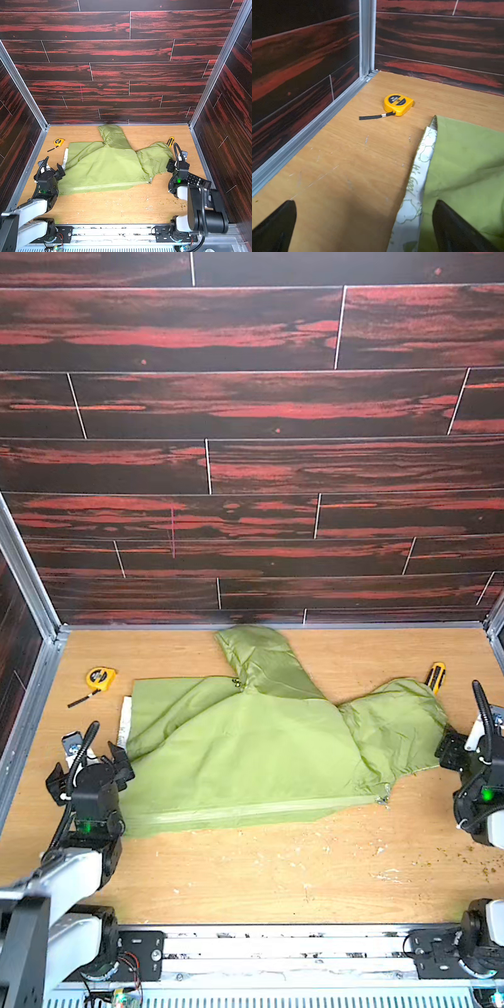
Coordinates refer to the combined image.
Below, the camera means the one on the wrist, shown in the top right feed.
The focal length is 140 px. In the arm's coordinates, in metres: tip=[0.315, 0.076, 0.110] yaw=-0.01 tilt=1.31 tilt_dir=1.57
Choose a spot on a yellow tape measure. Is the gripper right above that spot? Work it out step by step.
Yellow tape measure: at (398, 104)
Where the gripper would land: (362, 247)
Offset right in the image ≈ 0.083 m
Offset up in the image ≈ 0.237 m
Image right, in the arm's axes = (cos(yaw), sin(yaw)) = (cos(-0.01), sin(-0.01)) = (1.000, -0.010)
Image up, in the arm's axes = (-sin(yaw), cos(yaw)) = (0.010, 1.000)
Move = offset right × image right + offset up × image up = 0.083 × (1.000, -0.010) + 0.237 × (0.010, 1.000) = (0.085, 0.236) m
Goal = tip + move = (0.315, 0.076) + (0.085, 0.236) = (0.400, 0.312) m
Distance to move = √(0.085² + 0.236²) = 0.251 m
Lined up (within 0.02 m)? 0.251 ≥ 0.02, so no
